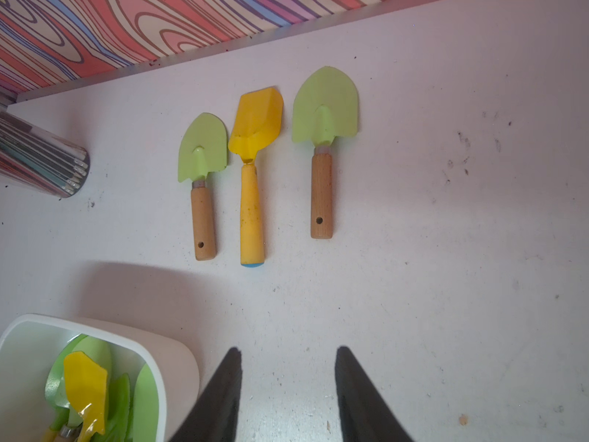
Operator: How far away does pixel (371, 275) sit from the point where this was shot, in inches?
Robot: It's 9.5 inches away.
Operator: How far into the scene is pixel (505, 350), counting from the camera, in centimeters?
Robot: Around 20.3 centimeters.
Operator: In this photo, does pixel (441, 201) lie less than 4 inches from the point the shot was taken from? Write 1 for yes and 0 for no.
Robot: 0
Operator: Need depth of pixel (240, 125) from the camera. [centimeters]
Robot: Around 28.7 centimeters.
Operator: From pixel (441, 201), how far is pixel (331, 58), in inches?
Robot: I get 7.8 inches.
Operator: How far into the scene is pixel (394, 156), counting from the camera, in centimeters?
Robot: Roughly 25.4 centimeters from the viewpoint.
